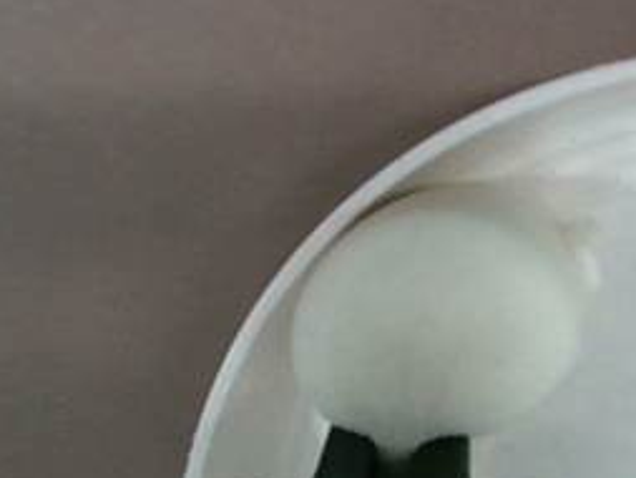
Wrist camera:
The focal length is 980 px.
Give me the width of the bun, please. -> Around 1.5 inches across.
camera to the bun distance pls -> Depth: 5.7 inches.
